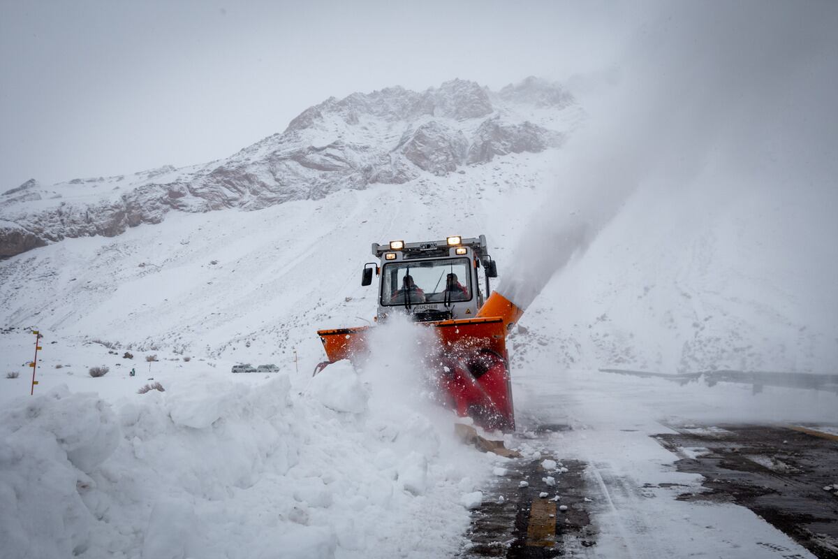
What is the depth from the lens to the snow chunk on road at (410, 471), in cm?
383.8
